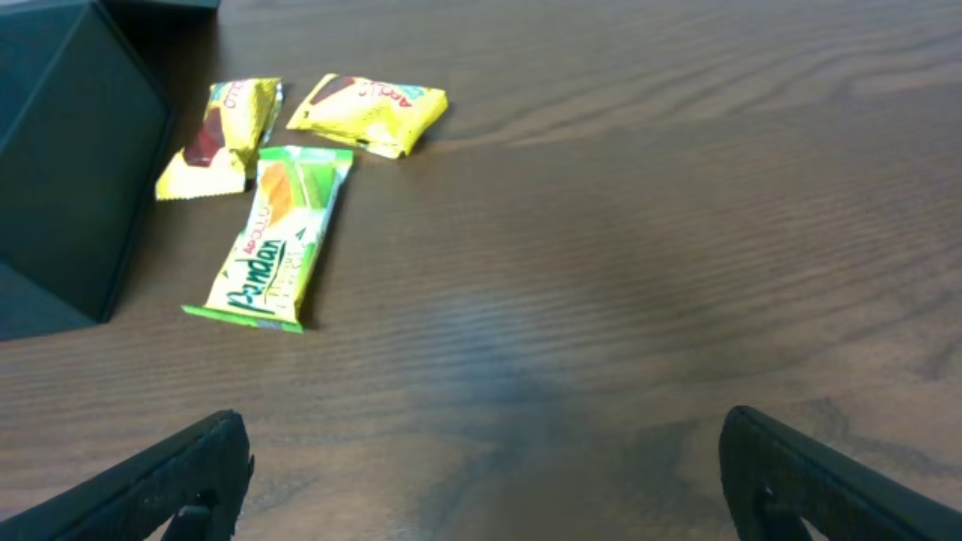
Swiping the green packet at x=256, y=298 away from the gripper: left or right, from the camera's view?
left
If the gripper visits the yellow packet at x=369, y=113 and then comes home, is the homeward part of the trip rightward as seen from the wrist camera?
yes
